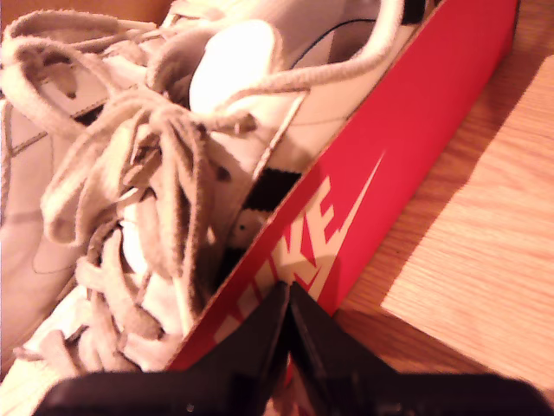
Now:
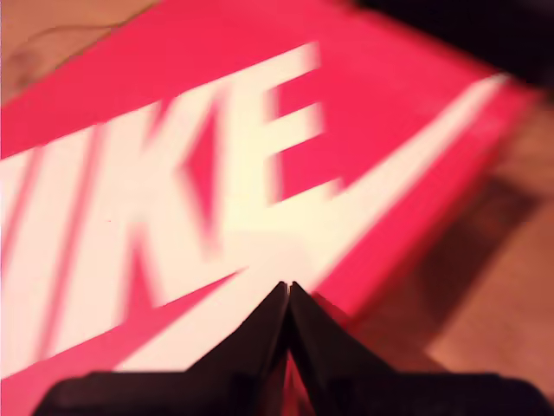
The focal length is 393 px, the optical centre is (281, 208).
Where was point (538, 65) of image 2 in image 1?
out of view
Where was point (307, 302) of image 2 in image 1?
on the gripper
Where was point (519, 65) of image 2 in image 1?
out of view
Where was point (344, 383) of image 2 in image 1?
on the gripper
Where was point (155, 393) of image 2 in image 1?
on the gripper
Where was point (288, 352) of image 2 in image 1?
on the gripper
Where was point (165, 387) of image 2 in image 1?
on the gripper
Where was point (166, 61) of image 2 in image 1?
out of view
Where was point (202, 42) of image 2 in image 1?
out of view
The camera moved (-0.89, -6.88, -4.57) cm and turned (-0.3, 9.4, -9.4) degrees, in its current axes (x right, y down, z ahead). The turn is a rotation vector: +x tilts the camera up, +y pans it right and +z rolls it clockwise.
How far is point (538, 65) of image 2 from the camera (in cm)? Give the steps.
Match in image 1: out of view, so can't triangulate
Depth ~ 34.0 cm
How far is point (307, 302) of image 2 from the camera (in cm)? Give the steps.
Match in image 1: it moves with the camera, so can't triangulate
Depth ~ 11.3 cm
